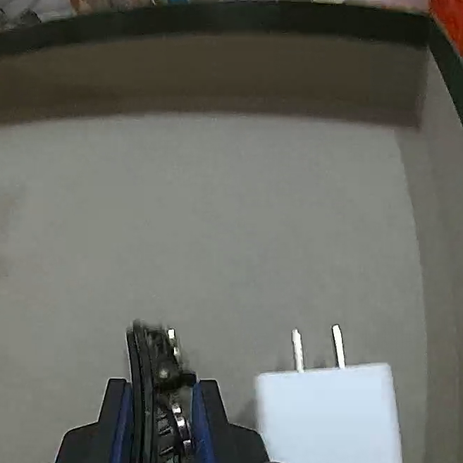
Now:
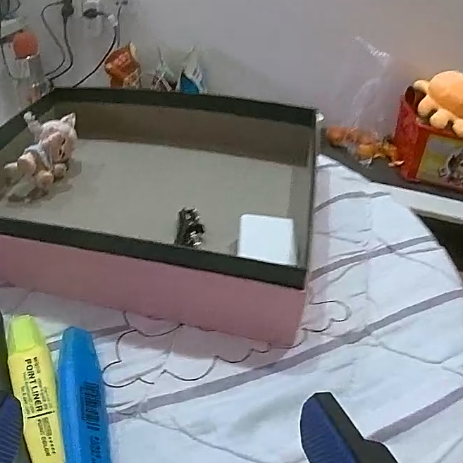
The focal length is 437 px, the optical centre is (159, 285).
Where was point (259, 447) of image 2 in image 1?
out of view
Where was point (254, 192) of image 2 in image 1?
[344, 220]
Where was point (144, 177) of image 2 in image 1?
[102, 209]
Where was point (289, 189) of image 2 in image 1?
[410, 198]
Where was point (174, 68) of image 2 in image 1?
out of view
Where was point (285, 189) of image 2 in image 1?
[400, 199]
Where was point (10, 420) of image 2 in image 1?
on the gripper
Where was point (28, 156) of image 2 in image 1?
out of view
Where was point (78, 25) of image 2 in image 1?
out of view
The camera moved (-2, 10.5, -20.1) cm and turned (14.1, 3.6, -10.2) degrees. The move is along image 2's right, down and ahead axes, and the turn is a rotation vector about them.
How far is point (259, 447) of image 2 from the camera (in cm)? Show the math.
Match in image 1: out of view, so can't triangulate
Depth by eye ≈ 20.4 cm
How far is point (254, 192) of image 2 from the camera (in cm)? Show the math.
Match in image 1: (344, 220)
Lens distortion: too large to triangulate
Depth by eye ≈ 36.1 cm
